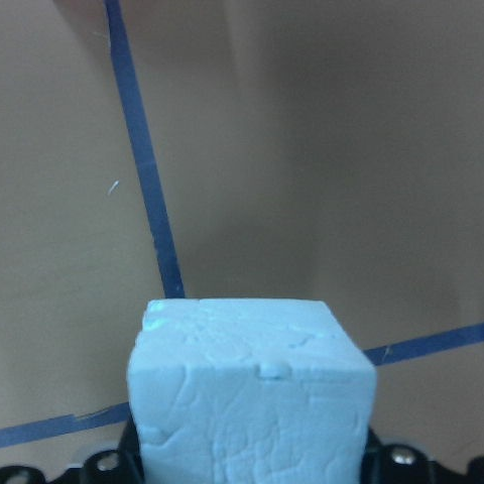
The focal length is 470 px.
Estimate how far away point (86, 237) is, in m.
0.234
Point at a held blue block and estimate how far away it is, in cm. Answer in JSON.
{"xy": [250, 398], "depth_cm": 11.0}
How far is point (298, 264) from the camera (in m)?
0.239
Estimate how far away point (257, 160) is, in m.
0.234
